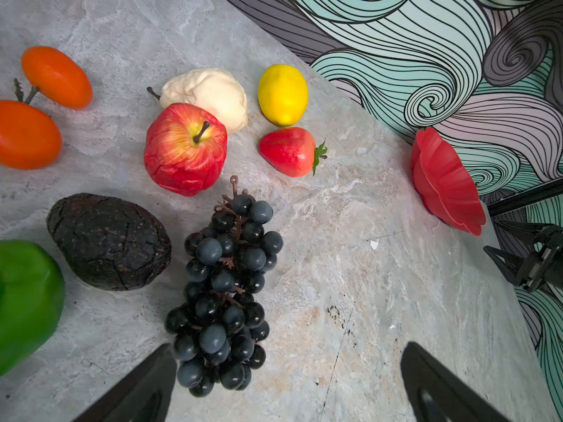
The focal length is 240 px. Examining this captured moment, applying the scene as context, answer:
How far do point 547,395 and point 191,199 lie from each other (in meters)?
0.807

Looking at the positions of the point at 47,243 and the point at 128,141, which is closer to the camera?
the point at 47,243

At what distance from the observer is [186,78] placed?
0.235 metres

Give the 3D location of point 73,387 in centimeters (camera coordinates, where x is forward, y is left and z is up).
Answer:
(15.6, 13.5, -10.7)

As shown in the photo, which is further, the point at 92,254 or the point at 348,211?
the point at 348,211

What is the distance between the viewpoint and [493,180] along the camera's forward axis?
689 mm

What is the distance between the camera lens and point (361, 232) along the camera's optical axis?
35.9 cm

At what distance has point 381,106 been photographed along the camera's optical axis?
541 mm

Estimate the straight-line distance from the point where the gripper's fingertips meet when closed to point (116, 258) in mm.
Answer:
119

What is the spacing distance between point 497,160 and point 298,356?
0.744 m

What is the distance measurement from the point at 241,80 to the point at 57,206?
0.901 ft

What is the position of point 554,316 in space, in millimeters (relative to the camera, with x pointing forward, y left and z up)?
(574, -698, -252)

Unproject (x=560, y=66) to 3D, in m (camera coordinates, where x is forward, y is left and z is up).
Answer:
(0.431, -0.524, 0.255)

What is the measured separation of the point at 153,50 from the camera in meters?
0.289

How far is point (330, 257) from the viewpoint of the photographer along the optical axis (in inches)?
12.16

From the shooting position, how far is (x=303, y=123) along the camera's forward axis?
0.383m

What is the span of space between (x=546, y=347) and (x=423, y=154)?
0.557 metres

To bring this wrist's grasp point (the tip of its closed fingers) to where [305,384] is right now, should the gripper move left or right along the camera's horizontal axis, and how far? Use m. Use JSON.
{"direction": "right", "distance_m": 0.021}

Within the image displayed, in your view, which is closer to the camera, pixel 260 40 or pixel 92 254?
pixel 92 254

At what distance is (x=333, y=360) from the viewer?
0.256 metres

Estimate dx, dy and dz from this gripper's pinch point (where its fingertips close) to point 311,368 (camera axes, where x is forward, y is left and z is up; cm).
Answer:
(14.6, -2.8, -10.0)

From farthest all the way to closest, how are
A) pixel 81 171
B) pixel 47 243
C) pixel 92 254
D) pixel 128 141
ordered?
pixel 128 141 > pixel 81 171 > pixel 47 243 > pixel 92 254

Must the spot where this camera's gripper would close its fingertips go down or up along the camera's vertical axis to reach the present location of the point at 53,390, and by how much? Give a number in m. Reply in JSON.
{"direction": "down", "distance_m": 0.054}

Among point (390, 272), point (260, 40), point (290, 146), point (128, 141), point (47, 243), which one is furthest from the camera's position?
point (260, 40)

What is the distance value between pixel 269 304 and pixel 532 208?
88.9cm

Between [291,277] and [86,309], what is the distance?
178 millimetres

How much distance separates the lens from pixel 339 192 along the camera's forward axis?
368mm
